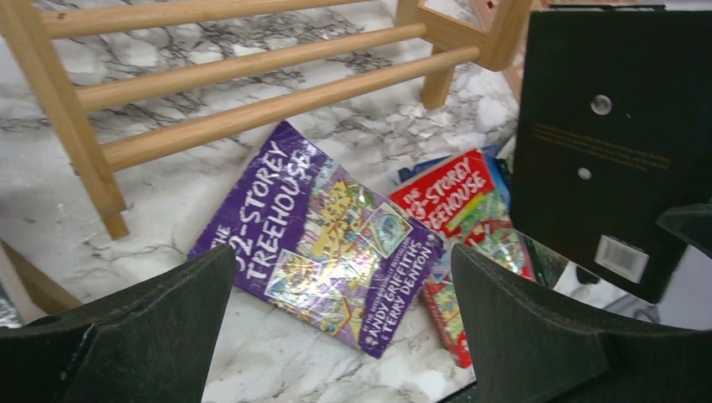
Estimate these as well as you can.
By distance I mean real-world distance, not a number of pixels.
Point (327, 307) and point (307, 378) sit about 7 cm from each other.
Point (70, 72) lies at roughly 25 cm from the camera.
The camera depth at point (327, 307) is 31 cm.
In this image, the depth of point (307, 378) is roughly 32 cm.
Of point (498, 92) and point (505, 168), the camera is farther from point (498, 92).
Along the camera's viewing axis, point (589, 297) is 60 cm out.
